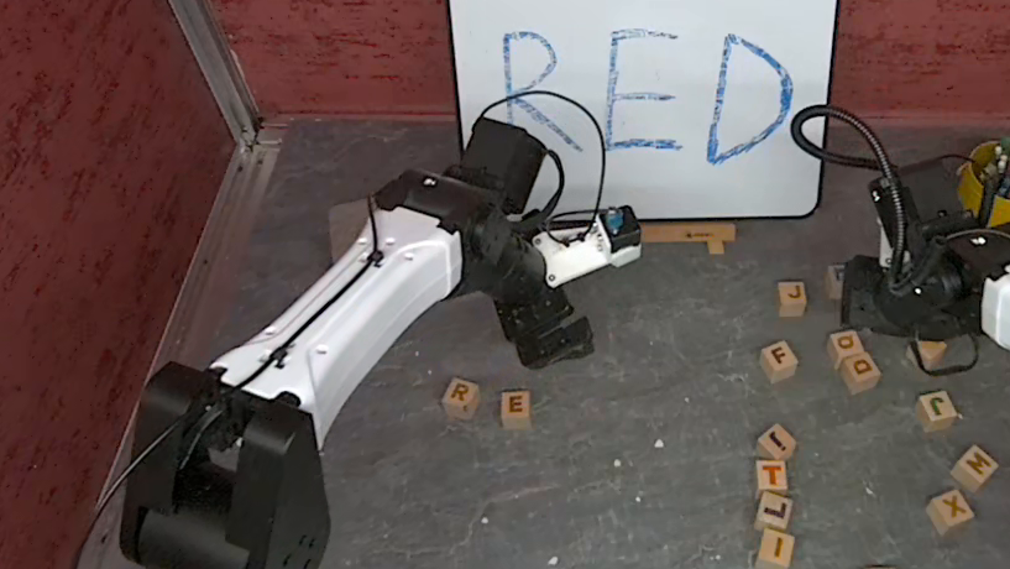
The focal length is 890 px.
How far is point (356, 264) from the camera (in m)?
0.568
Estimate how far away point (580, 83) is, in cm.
98.7
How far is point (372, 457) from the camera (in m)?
0.932
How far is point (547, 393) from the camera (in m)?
0.975
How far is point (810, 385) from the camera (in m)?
0.986
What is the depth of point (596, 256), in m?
0.792
